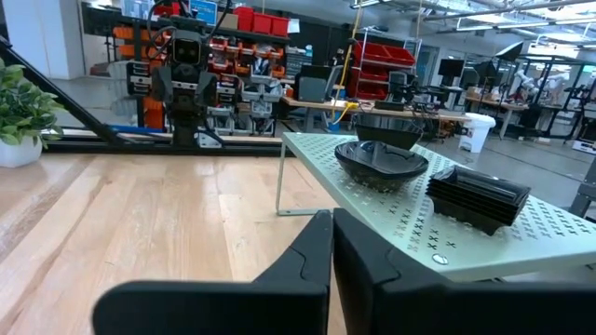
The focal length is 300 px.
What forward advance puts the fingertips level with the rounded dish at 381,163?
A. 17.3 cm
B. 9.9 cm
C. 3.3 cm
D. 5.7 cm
A

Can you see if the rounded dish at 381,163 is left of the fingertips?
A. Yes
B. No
B

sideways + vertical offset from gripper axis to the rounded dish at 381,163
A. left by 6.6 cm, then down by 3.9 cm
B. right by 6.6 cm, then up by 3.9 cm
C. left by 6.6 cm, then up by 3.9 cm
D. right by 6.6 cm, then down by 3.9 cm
D

